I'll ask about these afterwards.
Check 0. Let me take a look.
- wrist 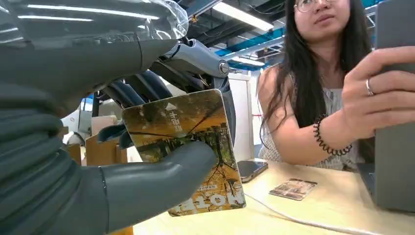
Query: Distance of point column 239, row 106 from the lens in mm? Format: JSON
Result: {"answer_mm": 635}
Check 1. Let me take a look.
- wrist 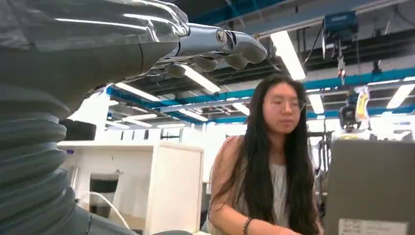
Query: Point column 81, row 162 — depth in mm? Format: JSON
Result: {"answer_mm": 1037}
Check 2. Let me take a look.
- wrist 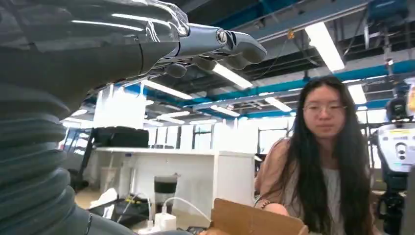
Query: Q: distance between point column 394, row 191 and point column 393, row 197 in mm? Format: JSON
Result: {"answer_mm": 52}
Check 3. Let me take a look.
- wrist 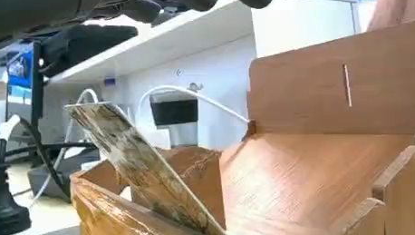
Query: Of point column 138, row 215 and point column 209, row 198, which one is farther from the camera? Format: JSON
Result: {"answer": "point column 209, row 198"}
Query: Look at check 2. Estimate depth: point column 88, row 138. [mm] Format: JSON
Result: {"answer_mm": 1187}
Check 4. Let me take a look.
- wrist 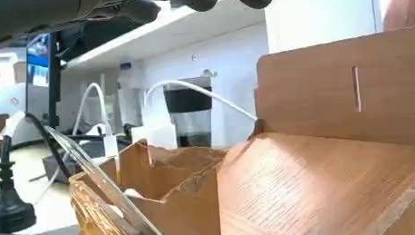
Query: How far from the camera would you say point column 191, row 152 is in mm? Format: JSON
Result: {"answer_mm": 286}
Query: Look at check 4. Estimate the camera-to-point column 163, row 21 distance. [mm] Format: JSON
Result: {"answer_mm": 676}
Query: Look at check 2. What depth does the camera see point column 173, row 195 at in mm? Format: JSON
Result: {"answer_mm": 837}
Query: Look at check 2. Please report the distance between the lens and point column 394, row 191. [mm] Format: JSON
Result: {"answer_mm": 1622}
